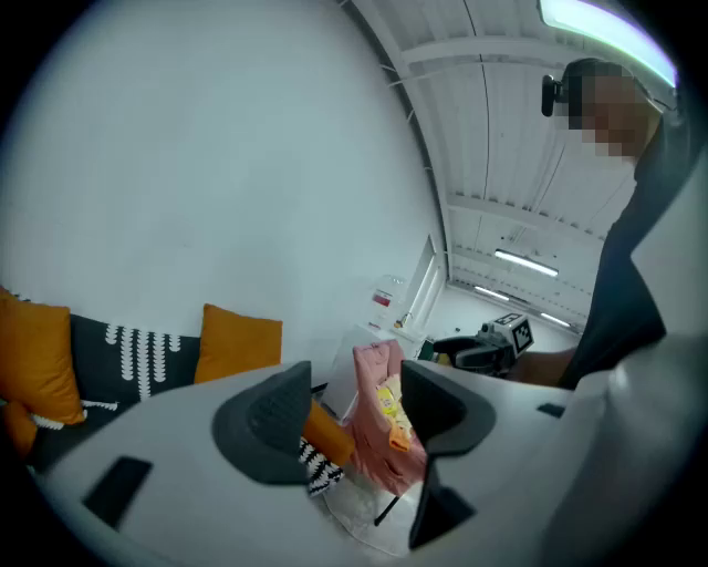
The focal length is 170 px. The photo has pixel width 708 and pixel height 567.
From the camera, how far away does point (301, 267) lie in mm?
889

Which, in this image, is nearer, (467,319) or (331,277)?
(331,277)

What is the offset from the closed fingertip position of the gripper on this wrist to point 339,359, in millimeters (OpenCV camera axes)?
(-148, 667, 1381)

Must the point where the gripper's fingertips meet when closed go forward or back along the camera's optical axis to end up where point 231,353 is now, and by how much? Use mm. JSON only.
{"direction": "forward", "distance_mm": 443}

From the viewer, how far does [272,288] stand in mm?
788

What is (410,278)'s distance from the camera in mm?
2371

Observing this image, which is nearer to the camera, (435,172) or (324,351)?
(324,351)

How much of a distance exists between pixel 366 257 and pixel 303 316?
0.674m

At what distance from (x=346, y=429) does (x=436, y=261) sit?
3947 mm

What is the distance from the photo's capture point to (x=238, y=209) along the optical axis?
1.817 ft

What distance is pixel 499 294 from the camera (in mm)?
4482

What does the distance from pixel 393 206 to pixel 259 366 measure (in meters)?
1.508

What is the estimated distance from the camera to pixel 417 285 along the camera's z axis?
3.260m

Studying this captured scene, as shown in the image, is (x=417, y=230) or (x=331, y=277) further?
(x=417, y=230)

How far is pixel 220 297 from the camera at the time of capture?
59.9cm

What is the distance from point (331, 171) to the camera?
816 mm

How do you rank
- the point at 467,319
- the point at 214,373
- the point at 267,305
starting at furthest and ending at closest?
the point at 467,319 > the point at 267,305 > the point at 214,373

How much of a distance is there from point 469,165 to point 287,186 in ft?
6.582

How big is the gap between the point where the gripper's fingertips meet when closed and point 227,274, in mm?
728

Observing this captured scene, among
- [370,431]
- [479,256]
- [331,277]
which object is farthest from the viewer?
[479,256]

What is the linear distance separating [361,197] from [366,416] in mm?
1249

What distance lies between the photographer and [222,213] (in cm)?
51.3

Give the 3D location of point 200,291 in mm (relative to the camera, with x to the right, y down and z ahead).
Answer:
(-608, 35, 528)

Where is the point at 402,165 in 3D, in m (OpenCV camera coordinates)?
(0.438, -1.070, 1.311)

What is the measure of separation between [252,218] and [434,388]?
778mm

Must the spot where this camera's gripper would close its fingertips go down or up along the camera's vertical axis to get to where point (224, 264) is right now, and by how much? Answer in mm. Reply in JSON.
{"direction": "up", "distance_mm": 129}

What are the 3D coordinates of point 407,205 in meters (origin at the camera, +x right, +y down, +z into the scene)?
(0.559, -0.809, 1.609)
